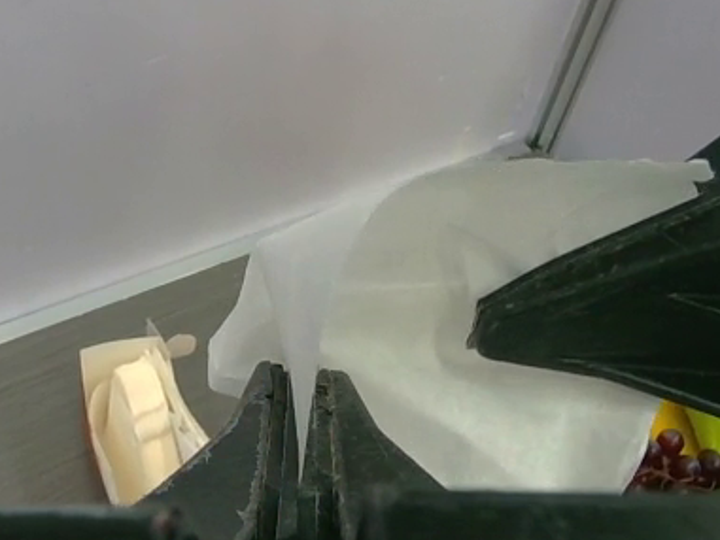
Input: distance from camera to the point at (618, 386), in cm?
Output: Approximately 16.3 centimeters.
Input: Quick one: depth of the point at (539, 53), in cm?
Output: Its depth is about 86.5 centimeters.
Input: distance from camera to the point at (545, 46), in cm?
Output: That's 86.1 centimeters.
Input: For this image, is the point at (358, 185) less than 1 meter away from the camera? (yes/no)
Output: Yes.
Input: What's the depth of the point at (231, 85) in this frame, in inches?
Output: It's 24.9 inches away.
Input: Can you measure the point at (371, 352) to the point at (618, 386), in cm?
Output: Roughly 5.5 centimeters.
